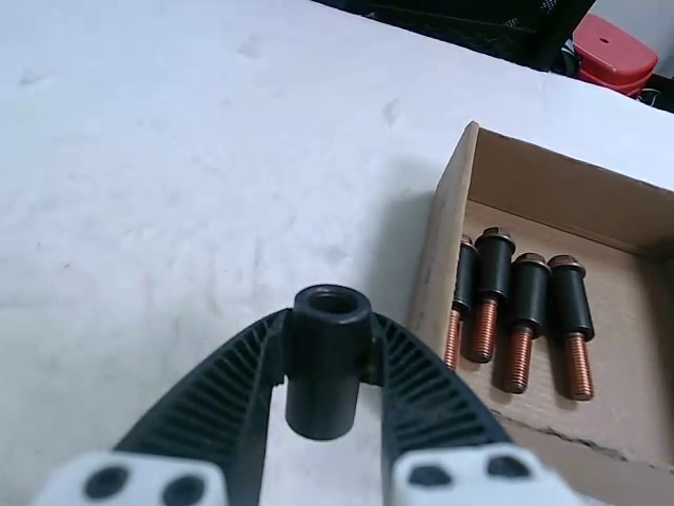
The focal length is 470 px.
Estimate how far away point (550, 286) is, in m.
0.24
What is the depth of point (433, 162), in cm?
30.7
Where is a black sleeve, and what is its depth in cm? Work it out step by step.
Pixel: (325, 399)
Endpoints: (332, 285), (332, 439)
Size in the image = 439 - 285 = 154 px
Real size: about 4.3 cm
Depth = focal length * real size / size in the image = 470 * 4.3 / 154 = 13.1 cm
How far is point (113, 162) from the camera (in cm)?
25.4
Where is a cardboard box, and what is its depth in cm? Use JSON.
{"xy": [569, 190], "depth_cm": 26.5}
